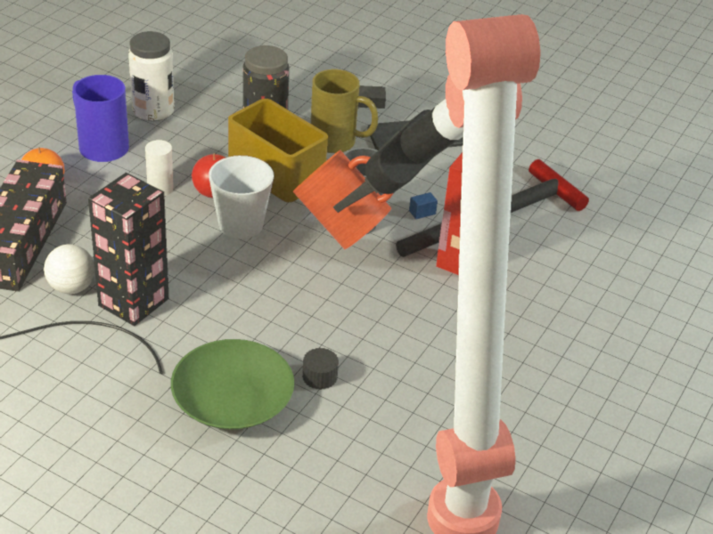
The real-world distance between the spot at pixel column 635, row 394 and the box at column 129, row 247 is approximately 0.67 m.
As the crow flies, the jar at column 266, row 76 to the block at column 373, row 94 is 0.21 m.
The distance from the spot at pixel column 165, row 9 to the spot at pixel column 34, row 530 is 1.16 m.
The z-distance from the camera to the spot at pixel column 34, row 530 is 1.44 m.
The estimated distance from the spot at pixel column 529, row 389 to the spot at pixel column 290, row 396 is 0.31 m.
